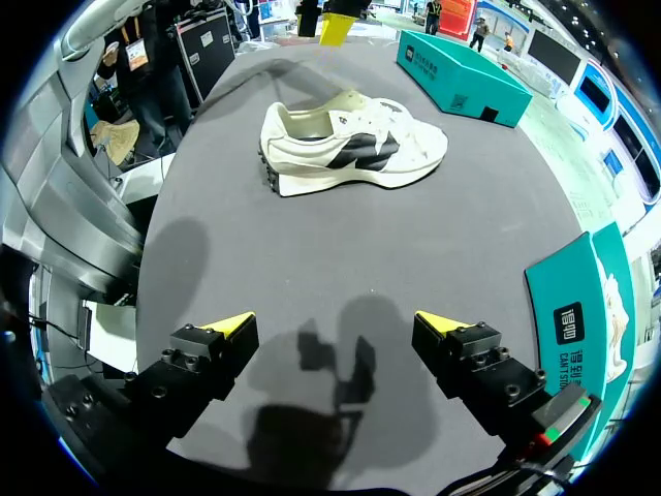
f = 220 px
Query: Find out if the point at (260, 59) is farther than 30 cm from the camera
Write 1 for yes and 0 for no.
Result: 1
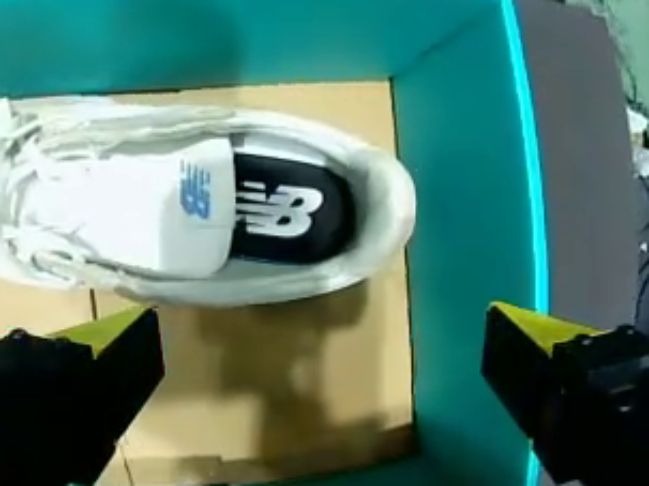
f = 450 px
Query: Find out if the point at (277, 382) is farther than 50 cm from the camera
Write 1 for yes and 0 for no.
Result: 0
